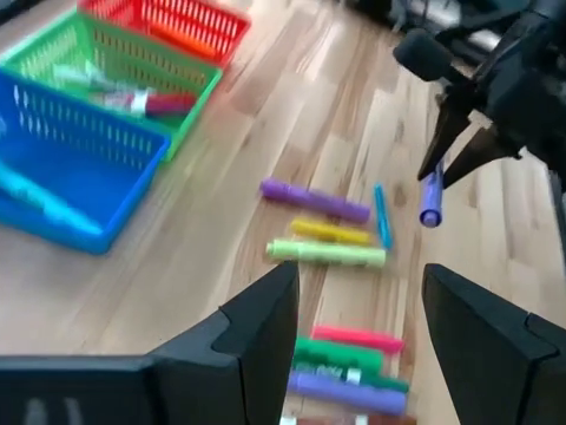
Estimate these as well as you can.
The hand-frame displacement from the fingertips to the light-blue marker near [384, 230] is 46 mm right, 106 mm down and 299 mm forward.
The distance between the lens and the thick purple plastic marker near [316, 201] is 406 mm.
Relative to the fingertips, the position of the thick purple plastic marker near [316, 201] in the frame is higher.
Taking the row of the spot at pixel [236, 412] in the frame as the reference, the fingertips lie above it.
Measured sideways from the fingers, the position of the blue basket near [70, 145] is 254 mm left.
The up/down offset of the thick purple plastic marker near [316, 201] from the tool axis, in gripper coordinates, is 69 mm down.
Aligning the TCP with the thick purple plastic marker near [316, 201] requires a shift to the left.
